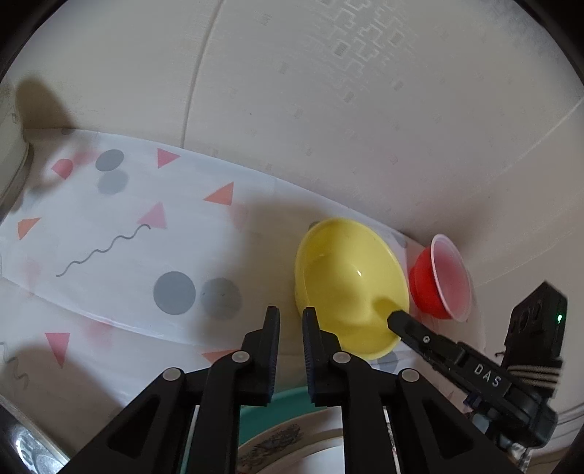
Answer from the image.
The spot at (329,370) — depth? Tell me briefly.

Looks like 76 mm.

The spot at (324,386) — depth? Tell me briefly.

Looks like 68 mm.

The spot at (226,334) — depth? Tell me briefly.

Looks like 145 mm.

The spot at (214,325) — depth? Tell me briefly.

Looks like 143 mm.

